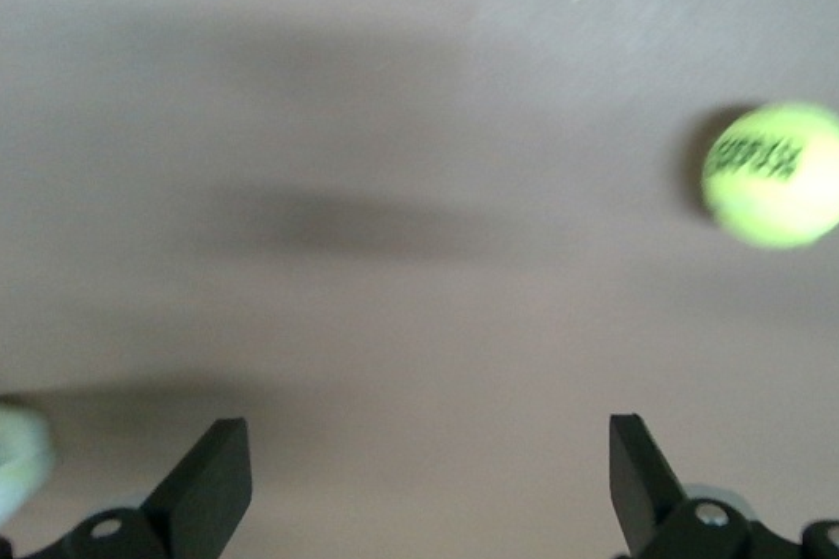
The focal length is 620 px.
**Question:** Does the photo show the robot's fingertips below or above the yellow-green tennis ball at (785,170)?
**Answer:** below

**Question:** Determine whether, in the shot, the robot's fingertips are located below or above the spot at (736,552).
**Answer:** above

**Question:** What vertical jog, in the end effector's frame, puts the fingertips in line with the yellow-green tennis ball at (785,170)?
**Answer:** up by 2.5 inches

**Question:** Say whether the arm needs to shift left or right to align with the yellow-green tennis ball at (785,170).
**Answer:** right

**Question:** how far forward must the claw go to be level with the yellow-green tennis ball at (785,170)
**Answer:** 4.5 inches

